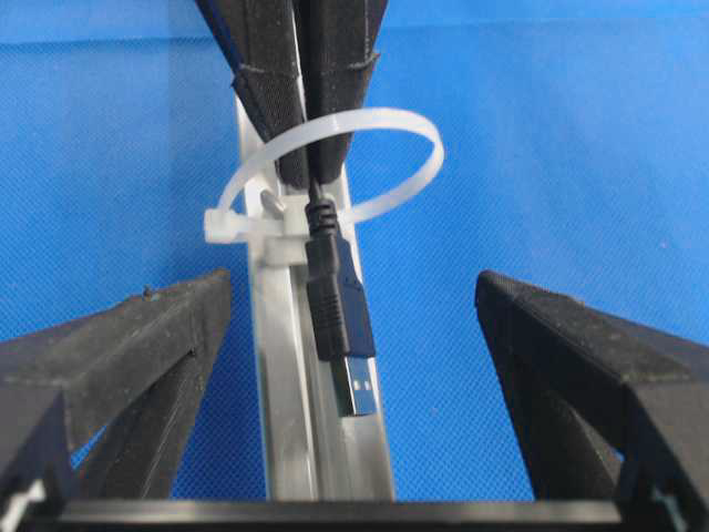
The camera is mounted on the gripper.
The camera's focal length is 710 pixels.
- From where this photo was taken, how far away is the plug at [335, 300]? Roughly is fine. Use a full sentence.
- Along the camera's viewing axis, the plug at [335, 300] is 137 millimetres out.
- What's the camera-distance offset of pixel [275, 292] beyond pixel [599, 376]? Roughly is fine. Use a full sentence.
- Along the viewing axis, pixel [275, 292] lies beyond pixel [599, 376] by 78 millimetres.
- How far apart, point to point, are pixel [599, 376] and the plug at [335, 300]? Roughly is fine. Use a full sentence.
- Measured point to point, pixel [599, 376] and the plug at [335, 300] are 59 millimetres apart.
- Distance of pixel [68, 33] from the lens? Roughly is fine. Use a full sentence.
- The distance between the camera and pixel [68, 33] comes out to 248 millimetres.
